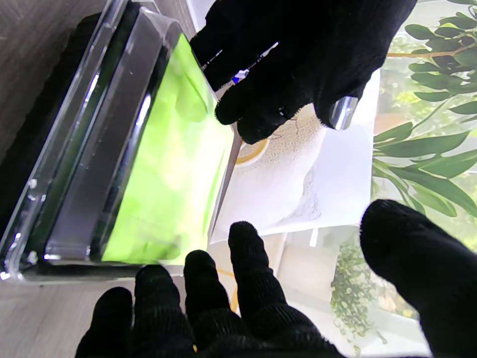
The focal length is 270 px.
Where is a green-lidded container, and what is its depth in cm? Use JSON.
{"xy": [98, 208], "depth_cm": 12.7}
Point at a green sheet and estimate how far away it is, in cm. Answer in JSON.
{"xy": [166, 209], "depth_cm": 17.3}
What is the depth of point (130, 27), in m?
0.136
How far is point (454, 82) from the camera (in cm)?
37.1
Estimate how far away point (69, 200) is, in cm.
11.8
